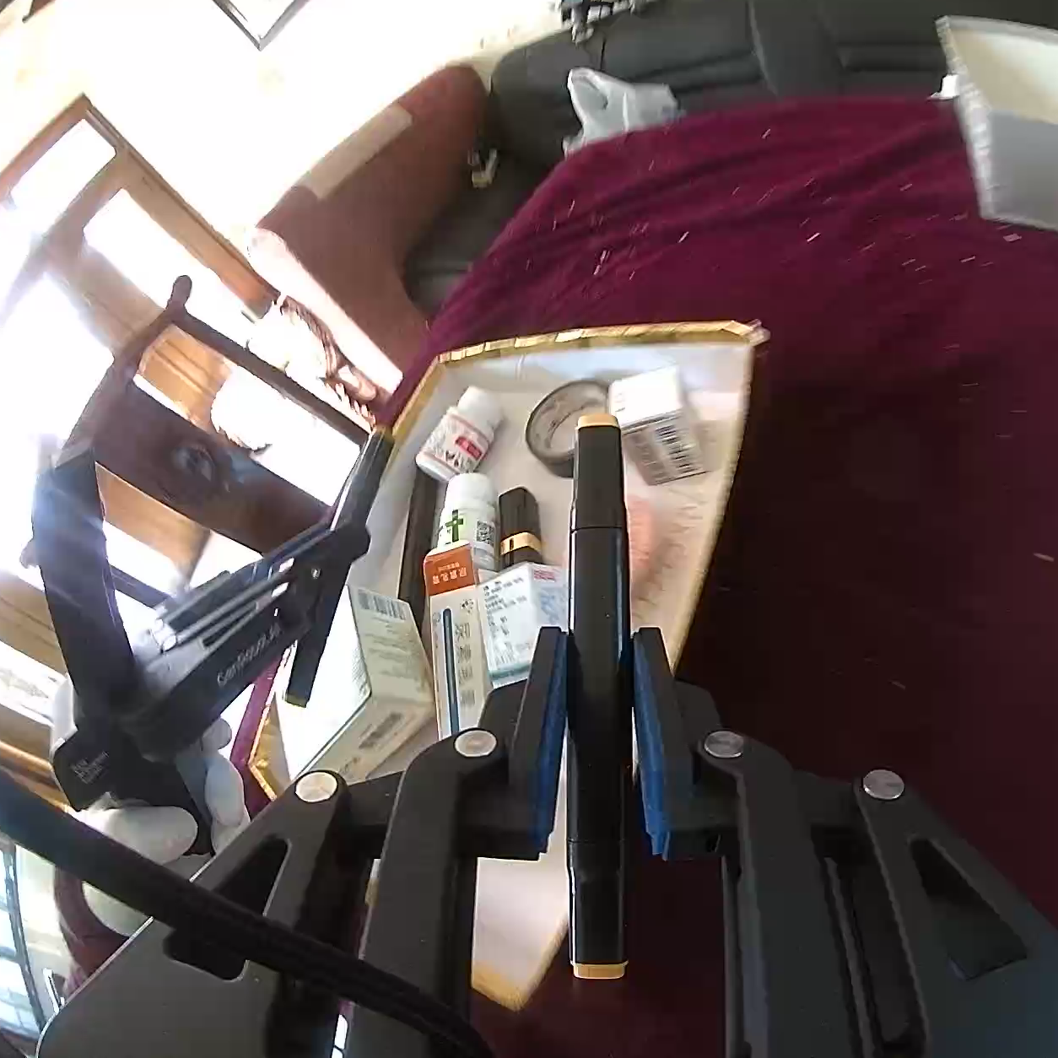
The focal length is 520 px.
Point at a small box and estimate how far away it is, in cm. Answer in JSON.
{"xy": [652, 412], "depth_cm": 21.9}
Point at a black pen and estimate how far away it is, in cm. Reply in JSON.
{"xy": [601, 580], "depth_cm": 12.5}
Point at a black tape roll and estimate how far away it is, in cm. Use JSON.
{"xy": [581, 396], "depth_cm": 29.8}
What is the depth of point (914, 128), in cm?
29.8
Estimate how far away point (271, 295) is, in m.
2.571
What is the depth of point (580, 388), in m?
0.295
